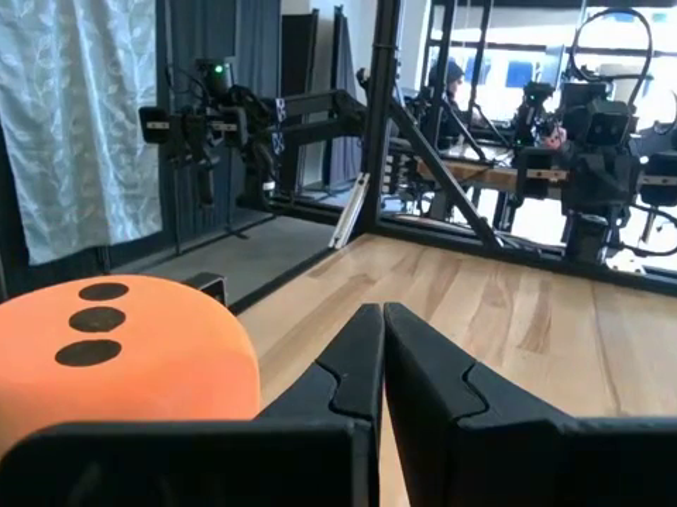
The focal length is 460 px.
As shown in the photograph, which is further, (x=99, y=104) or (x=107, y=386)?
(x=99, y=104)

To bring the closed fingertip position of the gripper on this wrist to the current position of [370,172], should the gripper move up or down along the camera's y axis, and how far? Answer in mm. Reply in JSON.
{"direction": "up", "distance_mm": 158}

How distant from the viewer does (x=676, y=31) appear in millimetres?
3996

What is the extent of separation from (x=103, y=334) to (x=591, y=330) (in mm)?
543

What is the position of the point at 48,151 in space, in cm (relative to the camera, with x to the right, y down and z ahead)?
(-136.7, -48.3, 217.3)

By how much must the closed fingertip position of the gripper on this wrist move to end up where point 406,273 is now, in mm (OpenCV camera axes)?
(86, 11, 551)

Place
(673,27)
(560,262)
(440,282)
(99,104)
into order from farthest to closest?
(673,27) → (99,104) → (560,262) → (440,282)

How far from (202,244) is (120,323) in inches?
126.92

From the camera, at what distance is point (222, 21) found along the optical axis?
3.066 m

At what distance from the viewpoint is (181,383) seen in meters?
0.141

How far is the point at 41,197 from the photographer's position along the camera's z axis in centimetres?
219.6

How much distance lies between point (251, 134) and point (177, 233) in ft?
7.707

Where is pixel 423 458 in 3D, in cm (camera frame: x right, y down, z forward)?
(1.4, 3.4, 7.5)

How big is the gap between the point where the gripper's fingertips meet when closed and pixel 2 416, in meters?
0.104

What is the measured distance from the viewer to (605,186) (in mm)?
535

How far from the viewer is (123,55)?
2.410 meters

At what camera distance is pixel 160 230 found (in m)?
2.892

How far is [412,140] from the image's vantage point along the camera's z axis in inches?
29.74

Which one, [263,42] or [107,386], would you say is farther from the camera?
[263,42]

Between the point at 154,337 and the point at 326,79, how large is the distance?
477.7 centimetres

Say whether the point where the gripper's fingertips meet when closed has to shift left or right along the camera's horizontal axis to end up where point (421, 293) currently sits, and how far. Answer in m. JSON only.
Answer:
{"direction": "right", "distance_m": 0.095}

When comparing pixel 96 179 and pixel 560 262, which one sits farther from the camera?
pixel 96 179

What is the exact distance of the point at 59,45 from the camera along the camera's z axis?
212.0cm

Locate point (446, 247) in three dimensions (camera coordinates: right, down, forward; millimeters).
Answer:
(185, -11, 781)

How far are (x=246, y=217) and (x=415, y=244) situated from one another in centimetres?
301.4

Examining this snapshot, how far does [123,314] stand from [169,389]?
3.8cm

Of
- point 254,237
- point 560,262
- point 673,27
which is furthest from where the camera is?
point 673,27
